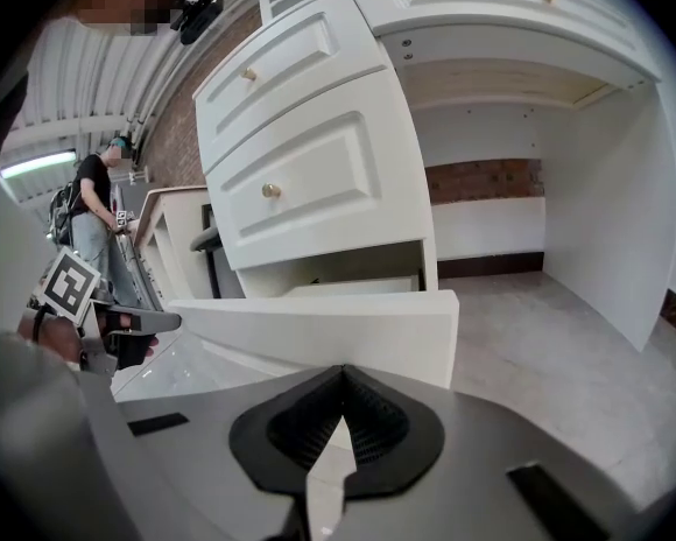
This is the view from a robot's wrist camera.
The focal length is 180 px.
Question: depth check: the panel at 319,331 vs the surface at 301,117, which is farther
Answer: surface at 301,117

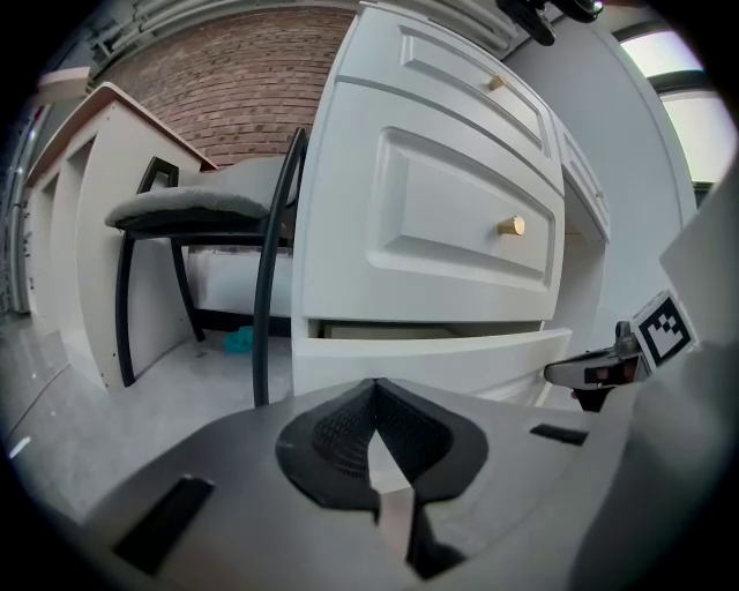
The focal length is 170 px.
Question: depth check: the surface at 283,328 vs the surface at 356,364, which is farther
Answer: surface at 283,328

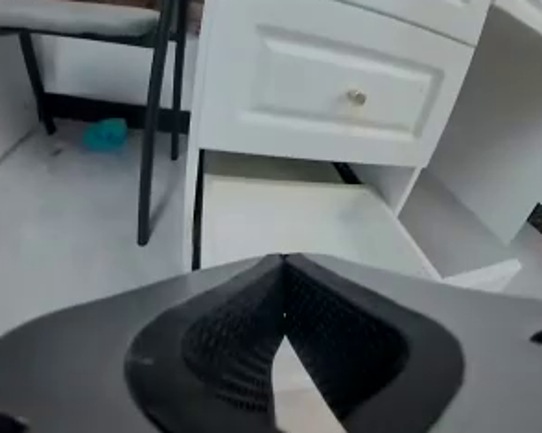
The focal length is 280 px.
Question: depth check: the surface at 271,308 vs the surface at 87,201, which is farther
Answer: surface at 87,201

